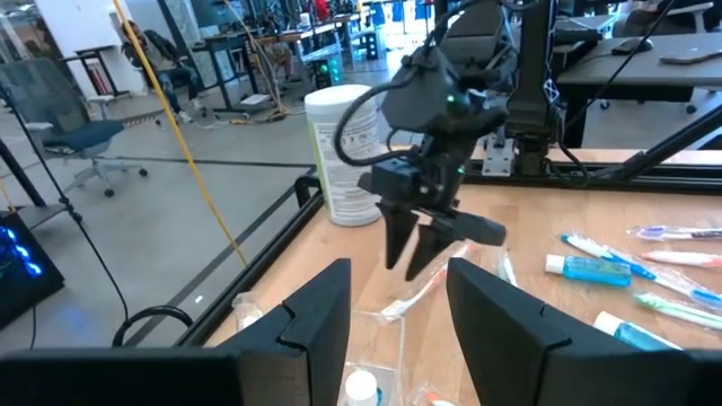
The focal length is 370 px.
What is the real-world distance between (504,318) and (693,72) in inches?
45.74

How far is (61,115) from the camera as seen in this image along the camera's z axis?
3029mm

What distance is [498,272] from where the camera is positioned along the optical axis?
0.48 meters

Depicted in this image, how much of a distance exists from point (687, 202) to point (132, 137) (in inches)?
204.99

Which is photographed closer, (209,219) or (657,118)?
(209,219)

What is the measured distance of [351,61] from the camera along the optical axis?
5.26 metres

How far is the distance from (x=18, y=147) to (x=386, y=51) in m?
4.31

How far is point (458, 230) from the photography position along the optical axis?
13.57 inches

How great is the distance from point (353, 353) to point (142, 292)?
6.260 feet

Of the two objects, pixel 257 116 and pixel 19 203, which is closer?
pixel 19 203

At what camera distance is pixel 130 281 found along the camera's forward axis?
2.00 metres

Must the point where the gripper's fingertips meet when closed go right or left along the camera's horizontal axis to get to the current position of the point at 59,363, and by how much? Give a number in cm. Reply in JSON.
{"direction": "left", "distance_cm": 4.0}

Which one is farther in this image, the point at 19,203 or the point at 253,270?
the point at 19,203

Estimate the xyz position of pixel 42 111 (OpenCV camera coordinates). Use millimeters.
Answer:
(-2599, -773, 2922)

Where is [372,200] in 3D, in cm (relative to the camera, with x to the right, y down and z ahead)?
(1.5, -1.1, 60.3)

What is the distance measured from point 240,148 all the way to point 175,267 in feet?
6.04

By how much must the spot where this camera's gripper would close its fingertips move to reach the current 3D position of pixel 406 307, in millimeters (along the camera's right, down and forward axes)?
(43, 105, 341)

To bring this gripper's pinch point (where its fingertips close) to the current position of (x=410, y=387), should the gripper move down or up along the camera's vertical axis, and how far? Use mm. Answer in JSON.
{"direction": "down", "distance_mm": 160}

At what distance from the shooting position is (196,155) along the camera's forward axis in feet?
11.95

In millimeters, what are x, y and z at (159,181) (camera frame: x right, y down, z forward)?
(-1791, -225, 3185)

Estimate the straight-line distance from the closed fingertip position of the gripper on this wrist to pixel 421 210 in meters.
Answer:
0.28

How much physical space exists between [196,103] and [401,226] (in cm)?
517.2

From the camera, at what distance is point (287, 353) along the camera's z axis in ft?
0.18

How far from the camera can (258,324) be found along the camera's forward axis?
0.220 ft

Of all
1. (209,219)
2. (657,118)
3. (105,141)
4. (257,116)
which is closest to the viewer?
(209,219)

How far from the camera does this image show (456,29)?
0.38 metres

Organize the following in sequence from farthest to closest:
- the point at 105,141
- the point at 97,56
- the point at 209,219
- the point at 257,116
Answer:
the point at 97,56 → the point at 257,116 → the point at 105,141 → the point at 209,219
